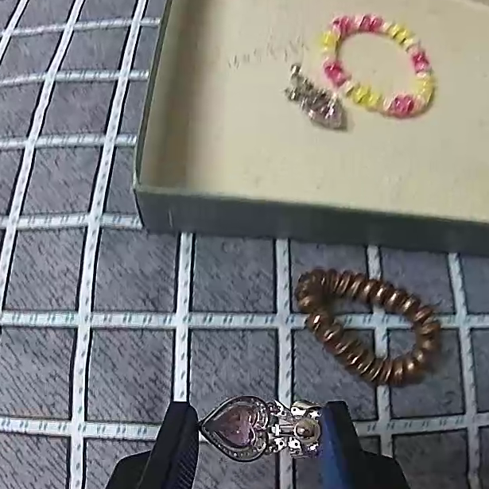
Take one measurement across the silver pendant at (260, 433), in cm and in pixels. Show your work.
Physical size ≈ 1.6 cm
Edges: (260, 399), (260, 456)
Size in pixels = 456 − 399 = 57 px
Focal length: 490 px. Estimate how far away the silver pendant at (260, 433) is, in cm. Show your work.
Depth = focal length × physical size ÷ size in pixels = 490 × 1.6 ÷ 57 = 13.8 cm
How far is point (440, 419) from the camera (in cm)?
18.5
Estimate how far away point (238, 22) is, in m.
0.242
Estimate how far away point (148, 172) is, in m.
0.186
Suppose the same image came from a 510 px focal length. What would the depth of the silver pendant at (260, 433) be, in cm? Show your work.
Depth = focal length × physical size ÷ size in pixels = 510 × 1.6 ÷ 57 = 14.3 cm
